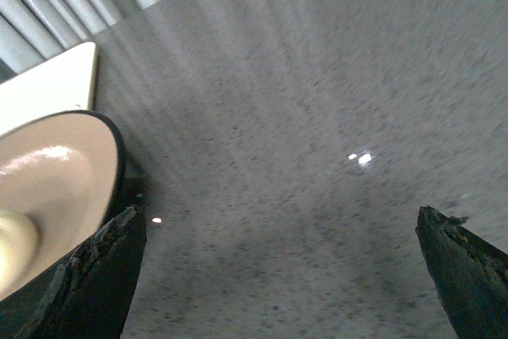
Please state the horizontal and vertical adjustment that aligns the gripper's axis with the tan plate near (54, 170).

Move 17 cm left and 9 cm down.

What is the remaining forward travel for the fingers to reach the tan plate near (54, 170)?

15 cm ahead.

